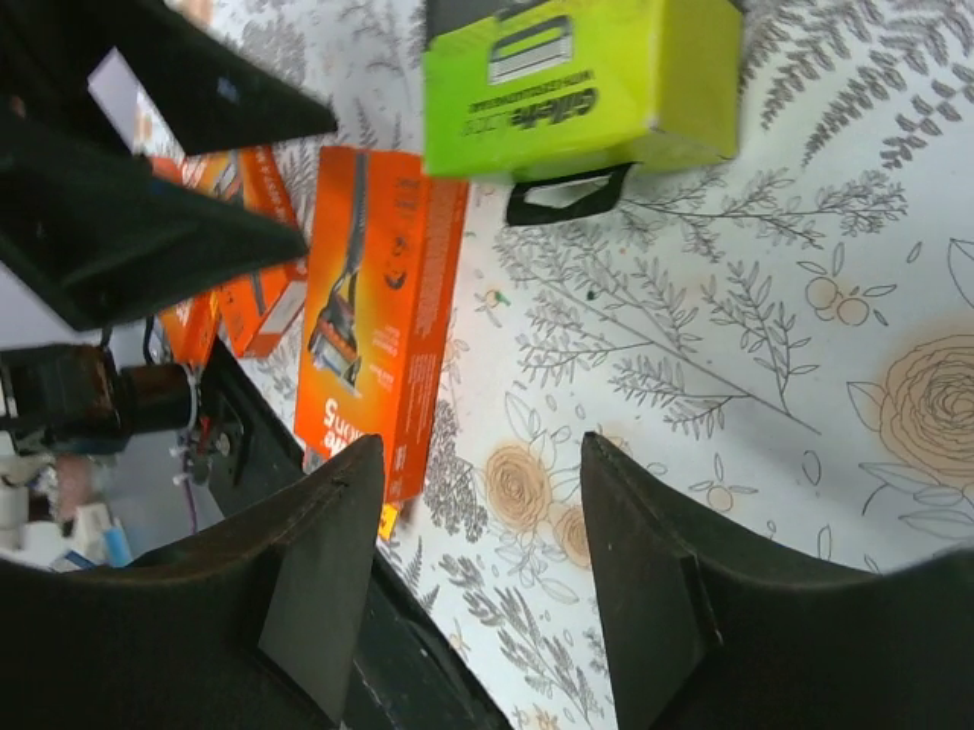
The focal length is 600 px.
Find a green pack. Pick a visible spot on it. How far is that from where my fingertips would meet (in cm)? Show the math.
Where the fingertips would meet: at (481, 448), depth ≈ 14.9 cm
Green pack: at (545, 90), depth ≈ 18.5 cm
Forward = object depth - fingertip depth = 18.5 - 14.9 = 3.6 cm
Right of the fingertips ≈ 1.9 cm
Down from the fingertips ≈ -10.7 cm
Distance = √(forward² + right² + down²) = √(3.6² + 1.9² + (-10.7)²) = 11.4 cm
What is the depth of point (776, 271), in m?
0.190
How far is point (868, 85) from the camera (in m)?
0.169
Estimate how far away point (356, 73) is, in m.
0.340
